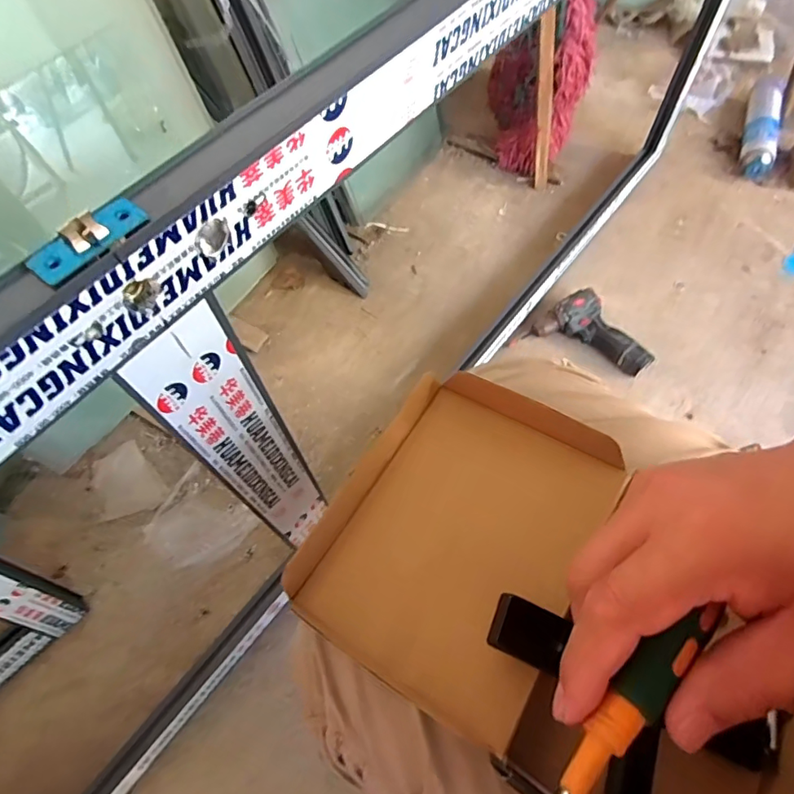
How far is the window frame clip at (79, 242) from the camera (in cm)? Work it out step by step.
Edge pixels: (34, 274), (134, 204)
True size ≈ 6.0 cm
Apparent size = √((134 − 34)² + (274 − 204)²) = 122 px
Focal length ≈ 510 px
Distance = focal length × true size / apparent size = 510 × 6.0 / 122 = 25.1 cm
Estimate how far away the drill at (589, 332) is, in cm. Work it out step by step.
Edge pixels: (563, 298), (635, 376)
True size ≈ 21.1 cm
Apparent size = √((635 − 563)² + (376 − 298)²) = 106 px
Distance = focal length × true size / apparent size = 510 × 21.1 / 106 = 101.5 cm
